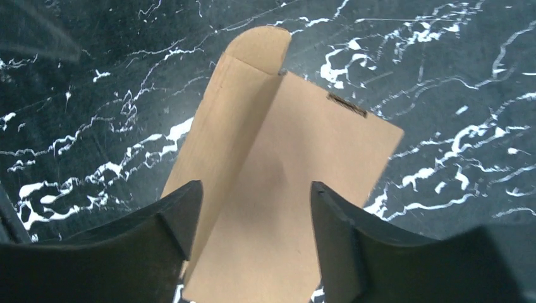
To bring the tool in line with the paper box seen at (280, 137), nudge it right.
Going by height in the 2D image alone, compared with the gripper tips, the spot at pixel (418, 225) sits lower.
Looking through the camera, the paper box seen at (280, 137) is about 7 inches away.
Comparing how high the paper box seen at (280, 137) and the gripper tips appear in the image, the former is higher.
